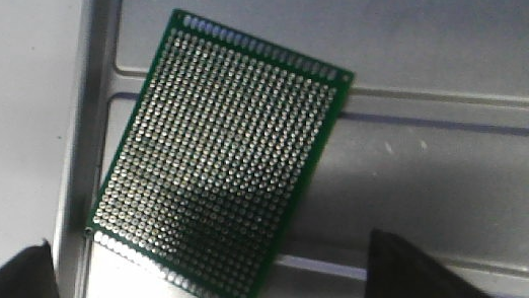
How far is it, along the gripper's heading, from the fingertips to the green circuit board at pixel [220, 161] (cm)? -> 4.7 cm or so.
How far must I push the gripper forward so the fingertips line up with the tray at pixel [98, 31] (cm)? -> About 7.2 cm.
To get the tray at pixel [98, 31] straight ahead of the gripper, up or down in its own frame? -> The gripper should go up.
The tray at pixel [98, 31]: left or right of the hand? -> left
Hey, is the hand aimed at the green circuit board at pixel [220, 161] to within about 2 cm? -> Yes
